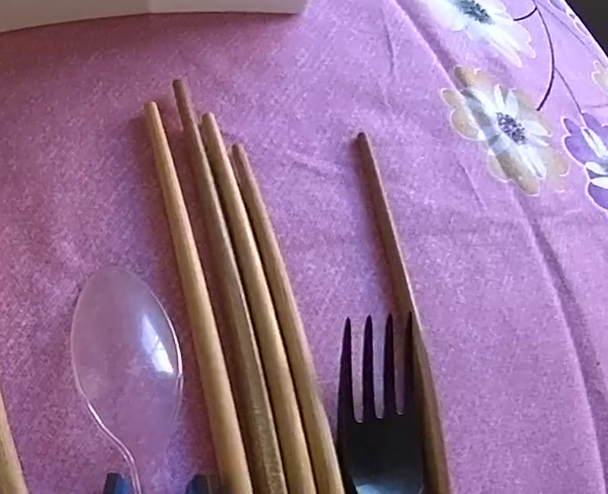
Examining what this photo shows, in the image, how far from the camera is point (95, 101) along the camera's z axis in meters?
0.162

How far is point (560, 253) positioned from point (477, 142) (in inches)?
2.09

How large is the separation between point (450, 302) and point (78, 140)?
0.419 feet

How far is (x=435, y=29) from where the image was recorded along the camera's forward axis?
9.11 inches

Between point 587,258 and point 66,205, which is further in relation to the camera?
point 587,258

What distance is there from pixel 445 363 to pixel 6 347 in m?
0.127

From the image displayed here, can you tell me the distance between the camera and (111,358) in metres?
0.126

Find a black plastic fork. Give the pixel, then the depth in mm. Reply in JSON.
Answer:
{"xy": [382, 437], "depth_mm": 137}

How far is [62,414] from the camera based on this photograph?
116mm

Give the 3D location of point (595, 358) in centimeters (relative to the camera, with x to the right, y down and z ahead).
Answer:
(11.5, 3.4, 17.7)

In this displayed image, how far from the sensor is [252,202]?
15.5 cm

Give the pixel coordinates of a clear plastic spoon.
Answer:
(126,351)

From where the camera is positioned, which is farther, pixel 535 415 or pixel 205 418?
pixel 535 415

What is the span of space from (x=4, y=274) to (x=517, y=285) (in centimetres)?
16.6

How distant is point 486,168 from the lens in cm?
19.8

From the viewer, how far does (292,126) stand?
17.7cm

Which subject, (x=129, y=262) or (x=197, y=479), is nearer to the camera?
(x=197, y=479)

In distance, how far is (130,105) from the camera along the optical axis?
0.538 feet

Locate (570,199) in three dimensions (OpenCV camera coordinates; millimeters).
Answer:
(118, -26, 209)
